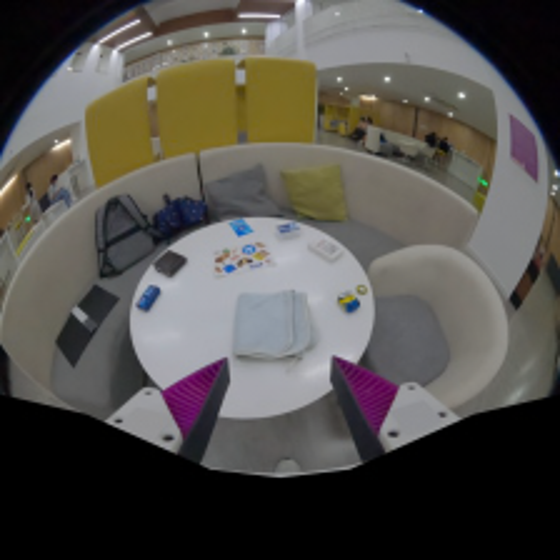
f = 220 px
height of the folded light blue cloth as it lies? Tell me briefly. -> I'd say 1.3 inches.
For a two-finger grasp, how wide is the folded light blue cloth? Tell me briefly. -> Just about 7.7 inches.
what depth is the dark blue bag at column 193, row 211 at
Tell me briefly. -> It's about 52.3 inches away.
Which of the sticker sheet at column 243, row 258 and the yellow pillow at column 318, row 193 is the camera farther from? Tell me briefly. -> That would be the yellow pillow.
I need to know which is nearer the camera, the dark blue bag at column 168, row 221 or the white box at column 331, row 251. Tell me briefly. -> The white box is closest.
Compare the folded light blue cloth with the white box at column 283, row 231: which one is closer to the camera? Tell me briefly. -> The folded light blue cloth is closest.
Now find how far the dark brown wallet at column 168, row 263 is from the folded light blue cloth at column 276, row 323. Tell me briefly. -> That's roughly 18.7 inches.
